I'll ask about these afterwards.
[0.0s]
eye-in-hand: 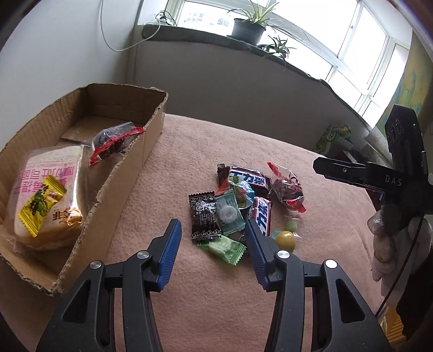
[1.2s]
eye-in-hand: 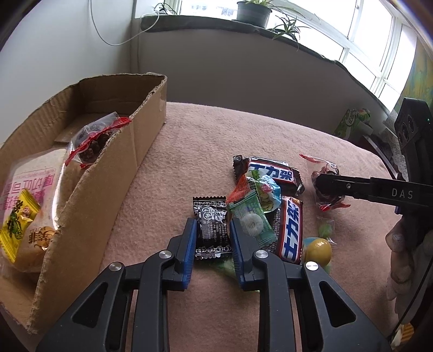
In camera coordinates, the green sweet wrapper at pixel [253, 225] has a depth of 123 mm.
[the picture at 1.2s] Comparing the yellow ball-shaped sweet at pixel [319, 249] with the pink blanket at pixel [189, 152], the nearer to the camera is the yellow ball-shaped sweet.
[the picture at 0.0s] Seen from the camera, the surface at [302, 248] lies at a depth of 178 mm.
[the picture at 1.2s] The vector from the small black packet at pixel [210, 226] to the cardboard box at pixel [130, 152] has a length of 85 mm.
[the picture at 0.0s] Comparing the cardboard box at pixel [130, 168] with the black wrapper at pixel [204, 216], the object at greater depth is the black wrapper.
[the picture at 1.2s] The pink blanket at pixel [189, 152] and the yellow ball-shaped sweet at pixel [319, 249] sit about 161 mm from each other.
